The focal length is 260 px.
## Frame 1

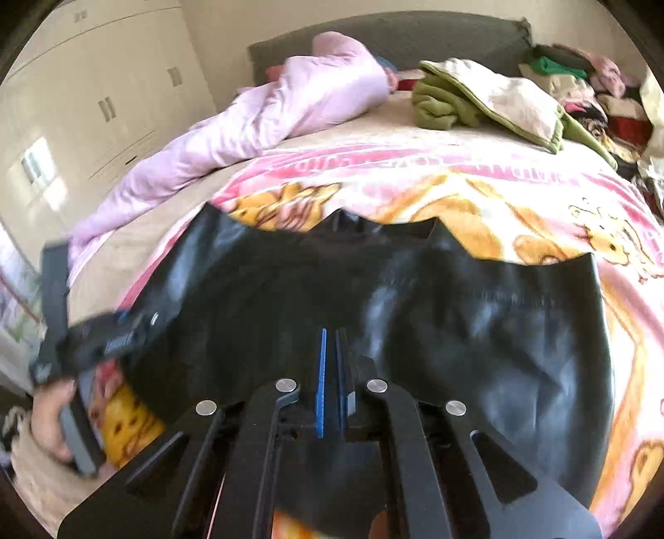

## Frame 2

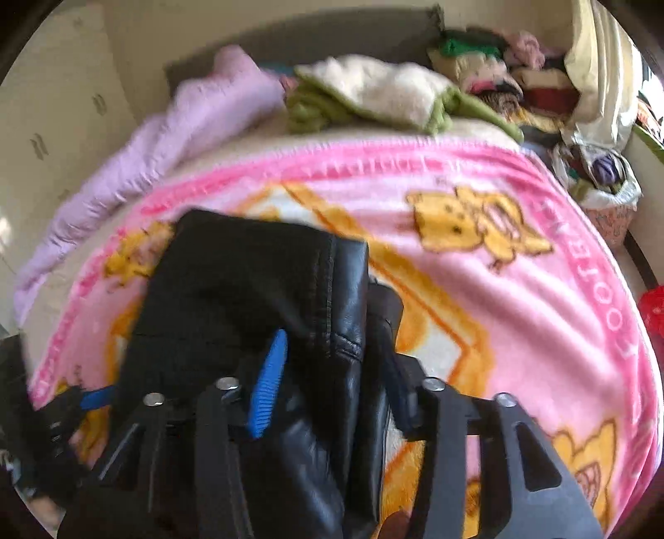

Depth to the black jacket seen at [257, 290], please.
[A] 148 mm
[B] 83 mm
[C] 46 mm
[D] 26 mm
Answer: A
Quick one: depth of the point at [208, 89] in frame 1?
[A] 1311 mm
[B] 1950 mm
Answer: B
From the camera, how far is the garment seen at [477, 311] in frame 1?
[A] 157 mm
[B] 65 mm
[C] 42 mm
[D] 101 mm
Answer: A
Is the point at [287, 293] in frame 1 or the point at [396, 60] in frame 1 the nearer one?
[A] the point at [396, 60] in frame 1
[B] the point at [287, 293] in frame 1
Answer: B
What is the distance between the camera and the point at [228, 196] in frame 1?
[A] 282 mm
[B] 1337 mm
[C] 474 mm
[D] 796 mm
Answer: C
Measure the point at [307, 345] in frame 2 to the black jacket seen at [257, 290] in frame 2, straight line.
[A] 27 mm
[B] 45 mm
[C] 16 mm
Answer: B
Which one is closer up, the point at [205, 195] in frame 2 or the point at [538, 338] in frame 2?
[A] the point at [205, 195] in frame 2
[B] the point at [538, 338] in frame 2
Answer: B
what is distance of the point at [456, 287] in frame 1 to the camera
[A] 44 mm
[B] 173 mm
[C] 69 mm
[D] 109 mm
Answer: B
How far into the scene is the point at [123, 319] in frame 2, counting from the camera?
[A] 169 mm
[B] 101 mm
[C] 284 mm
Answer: C
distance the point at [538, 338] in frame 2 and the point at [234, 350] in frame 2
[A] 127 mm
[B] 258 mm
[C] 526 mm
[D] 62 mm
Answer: B
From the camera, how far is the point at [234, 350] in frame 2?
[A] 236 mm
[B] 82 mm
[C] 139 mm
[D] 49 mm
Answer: C
